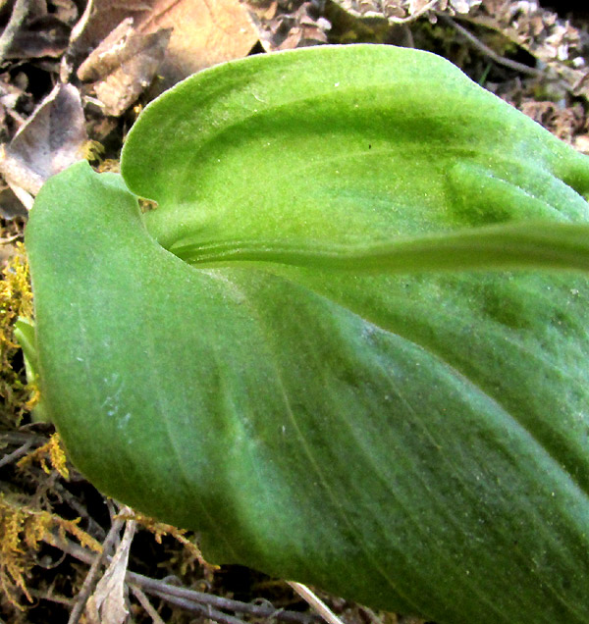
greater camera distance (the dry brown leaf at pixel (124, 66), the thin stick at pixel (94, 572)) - The dry brown leaf.
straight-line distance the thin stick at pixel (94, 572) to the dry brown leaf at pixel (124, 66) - 9 cm.
